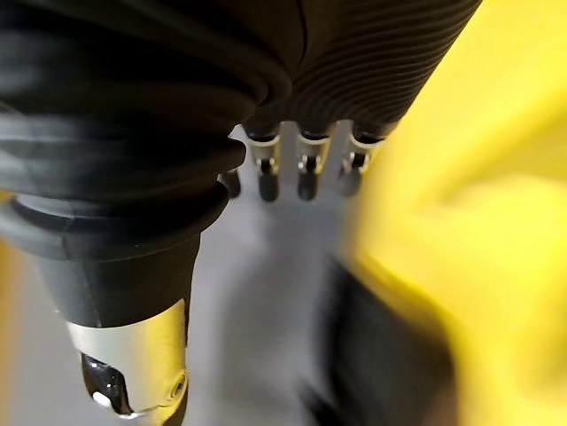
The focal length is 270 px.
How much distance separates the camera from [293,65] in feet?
0.20

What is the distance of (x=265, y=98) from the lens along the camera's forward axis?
0.07 m

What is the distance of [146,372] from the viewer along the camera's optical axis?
0.09 metres

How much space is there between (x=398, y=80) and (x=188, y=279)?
85mm

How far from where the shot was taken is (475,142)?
0.18 m

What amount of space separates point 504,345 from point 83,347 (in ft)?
0.70

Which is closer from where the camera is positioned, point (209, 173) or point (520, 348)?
point (209, 173)

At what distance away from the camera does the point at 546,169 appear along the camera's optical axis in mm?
151

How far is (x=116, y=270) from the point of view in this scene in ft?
0.23

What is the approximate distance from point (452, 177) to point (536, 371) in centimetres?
12.5

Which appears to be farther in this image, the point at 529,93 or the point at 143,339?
the point at 529,93

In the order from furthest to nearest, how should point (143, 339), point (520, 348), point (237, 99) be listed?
point (520, 348), point (143, 339), point (237, 99)

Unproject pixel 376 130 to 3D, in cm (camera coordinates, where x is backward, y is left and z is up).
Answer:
(-10.8, -4.1, 3.8)

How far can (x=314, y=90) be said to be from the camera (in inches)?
3.08

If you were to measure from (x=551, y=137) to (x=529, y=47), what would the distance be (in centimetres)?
5.7

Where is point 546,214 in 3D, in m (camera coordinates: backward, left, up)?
(-0.148, -0.151, 0.006)

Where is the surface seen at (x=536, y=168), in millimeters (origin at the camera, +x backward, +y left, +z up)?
(-154, -152, 33)

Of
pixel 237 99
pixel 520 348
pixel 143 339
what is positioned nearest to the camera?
pixel 237 99

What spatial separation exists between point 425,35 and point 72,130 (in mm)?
76

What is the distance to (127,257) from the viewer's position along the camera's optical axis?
6.1 cm

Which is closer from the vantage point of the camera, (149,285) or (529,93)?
(149,285)

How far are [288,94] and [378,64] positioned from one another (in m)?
0.02

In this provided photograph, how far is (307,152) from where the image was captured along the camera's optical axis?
0.15 meters
